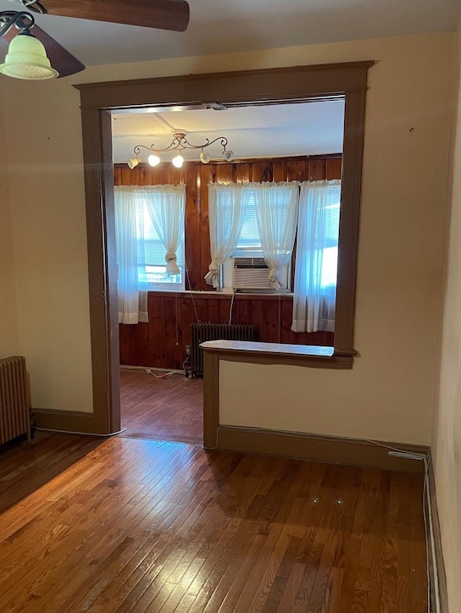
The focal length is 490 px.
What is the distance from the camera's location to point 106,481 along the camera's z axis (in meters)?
2.98

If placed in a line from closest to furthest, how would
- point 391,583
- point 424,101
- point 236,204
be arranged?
1. point 391,583
2. point 424,101
3. point 236,204

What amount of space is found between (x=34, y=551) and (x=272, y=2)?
290 centimetres

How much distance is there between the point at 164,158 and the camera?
590 cm

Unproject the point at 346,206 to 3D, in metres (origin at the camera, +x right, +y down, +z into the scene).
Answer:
(0.72, -0.62, 3.05)

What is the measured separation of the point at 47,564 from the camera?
2172 mm

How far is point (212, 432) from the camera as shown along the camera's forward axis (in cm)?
344

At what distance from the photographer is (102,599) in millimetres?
1939

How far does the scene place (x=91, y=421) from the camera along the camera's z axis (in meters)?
3.72

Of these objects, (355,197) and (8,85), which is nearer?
(355,197)

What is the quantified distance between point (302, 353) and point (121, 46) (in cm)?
222

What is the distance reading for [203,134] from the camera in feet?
16.0

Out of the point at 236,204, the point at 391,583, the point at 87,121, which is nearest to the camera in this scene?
the point at 391,583

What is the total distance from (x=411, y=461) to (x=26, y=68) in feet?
9.50

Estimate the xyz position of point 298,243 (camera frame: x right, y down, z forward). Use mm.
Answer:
(789, -726, 5667)

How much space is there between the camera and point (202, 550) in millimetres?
2265

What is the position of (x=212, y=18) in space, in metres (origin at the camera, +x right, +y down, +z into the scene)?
(-0.10, -1.53, 2.67)

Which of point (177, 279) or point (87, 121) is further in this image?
point (177, 279)

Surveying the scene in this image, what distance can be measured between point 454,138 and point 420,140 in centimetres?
35

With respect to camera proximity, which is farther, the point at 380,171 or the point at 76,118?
the point at 76,118

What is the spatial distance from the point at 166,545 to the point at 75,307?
1.97 meters

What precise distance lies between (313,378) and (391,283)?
31.4 inches

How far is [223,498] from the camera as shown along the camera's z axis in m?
2.76
